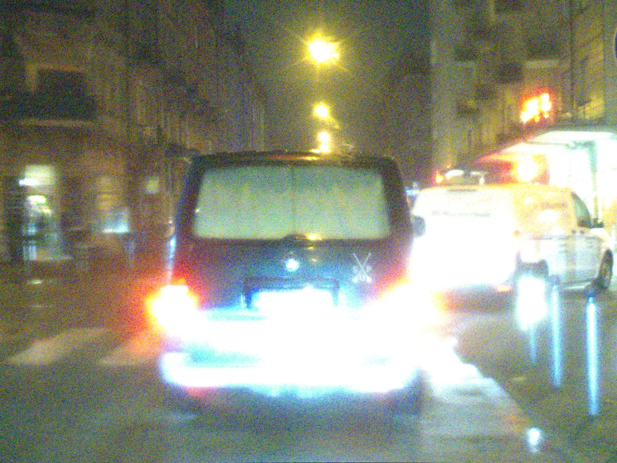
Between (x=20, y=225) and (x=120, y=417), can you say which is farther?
(x=20, y=225)

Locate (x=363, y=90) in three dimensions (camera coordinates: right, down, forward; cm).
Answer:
(36, -92, 862)

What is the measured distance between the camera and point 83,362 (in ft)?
43.6

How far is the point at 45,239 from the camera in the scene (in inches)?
1660

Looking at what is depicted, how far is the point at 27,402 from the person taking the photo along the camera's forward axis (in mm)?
10514

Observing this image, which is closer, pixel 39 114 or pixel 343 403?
pixel 343 403

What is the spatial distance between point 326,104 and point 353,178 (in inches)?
21.7

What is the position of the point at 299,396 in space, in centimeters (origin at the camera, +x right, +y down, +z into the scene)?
(-6, 107, 864)

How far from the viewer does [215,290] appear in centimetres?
876

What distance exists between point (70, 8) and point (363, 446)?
35765 millimetres

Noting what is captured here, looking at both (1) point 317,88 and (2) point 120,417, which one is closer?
(1) point 317,88

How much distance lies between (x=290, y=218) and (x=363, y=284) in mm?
657

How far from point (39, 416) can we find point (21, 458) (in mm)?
1553

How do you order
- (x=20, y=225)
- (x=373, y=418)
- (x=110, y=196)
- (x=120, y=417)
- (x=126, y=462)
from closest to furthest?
(x=126, y=462) < (x=373, y=418) < (x=120, y=417) < (x=20, y=225) < (x=110, y=196)

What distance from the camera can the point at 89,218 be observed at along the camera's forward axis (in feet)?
144

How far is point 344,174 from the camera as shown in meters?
8.86

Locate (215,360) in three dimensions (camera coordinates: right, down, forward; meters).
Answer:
(-0.61, 0.84, 8.67)

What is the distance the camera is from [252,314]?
8.72m

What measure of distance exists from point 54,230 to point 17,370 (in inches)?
1190

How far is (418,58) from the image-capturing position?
8.67 meters

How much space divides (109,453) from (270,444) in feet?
3.45

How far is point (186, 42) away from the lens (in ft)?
238

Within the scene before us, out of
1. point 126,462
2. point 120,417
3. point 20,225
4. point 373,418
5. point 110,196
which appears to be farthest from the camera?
point 110,196
